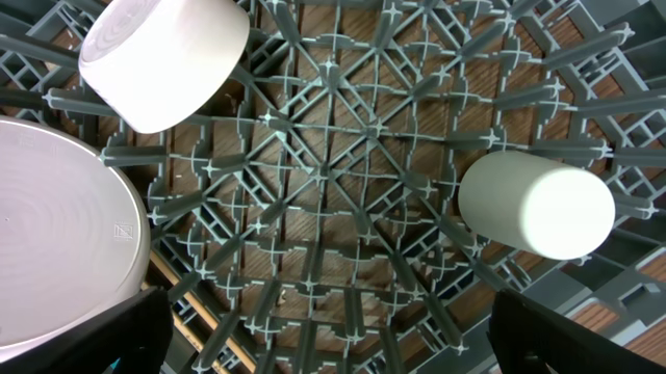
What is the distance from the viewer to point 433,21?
0.944ft

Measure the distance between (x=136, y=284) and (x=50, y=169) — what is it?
0.103 metres

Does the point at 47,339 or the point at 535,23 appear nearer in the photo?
the point at 47,339

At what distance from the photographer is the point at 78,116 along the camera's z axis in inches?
11.75

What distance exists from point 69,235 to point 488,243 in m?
0.336

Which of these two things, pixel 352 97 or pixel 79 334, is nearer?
pixel 79 334

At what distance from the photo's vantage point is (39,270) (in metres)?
0.206

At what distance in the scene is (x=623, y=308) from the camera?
0.787 feet

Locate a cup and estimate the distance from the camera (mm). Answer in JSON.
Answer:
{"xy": [536, 203], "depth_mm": 206}

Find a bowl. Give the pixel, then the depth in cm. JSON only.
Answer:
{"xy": [161, 57], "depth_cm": 19.5}

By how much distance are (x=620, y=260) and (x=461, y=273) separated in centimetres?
12.4

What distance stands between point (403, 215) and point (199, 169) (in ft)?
0.613

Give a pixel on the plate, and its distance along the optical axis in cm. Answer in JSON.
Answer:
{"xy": [57, 239], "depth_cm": 22.2}

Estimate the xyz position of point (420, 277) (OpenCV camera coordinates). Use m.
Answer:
(0.086, 0.087, 0.319)

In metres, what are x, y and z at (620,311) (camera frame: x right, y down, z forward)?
(0.208, 0.090, 0.239)

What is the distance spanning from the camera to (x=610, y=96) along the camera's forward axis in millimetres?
300

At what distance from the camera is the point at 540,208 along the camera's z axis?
20.5 centimetres

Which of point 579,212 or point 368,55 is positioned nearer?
point 579,212

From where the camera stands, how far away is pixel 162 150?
0.987 feet

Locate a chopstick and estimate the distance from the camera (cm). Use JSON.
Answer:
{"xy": [209, 318], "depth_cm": 30.8}

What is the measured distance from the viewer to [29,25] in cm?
29.0
